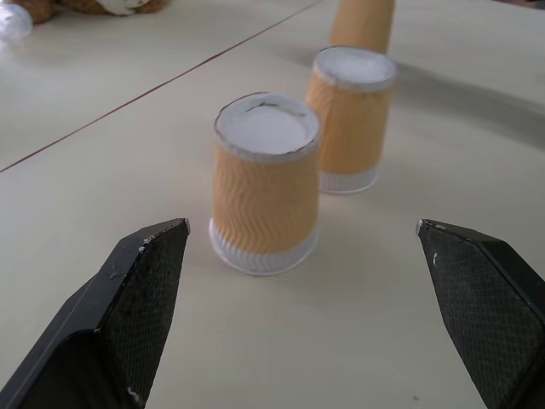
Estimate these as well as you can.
the spot at x=275, y=186 vs the spot at x=65, y=154 nearer: the spot at x=275, y=186
estimated 3D distance, the spot at x=65, y=154 to the spot at x=275, y=186: 197 mm
camera-nearest of the spot at x=293, y=223 and the spot at x=153, y=234: the spot at x=153, y=234
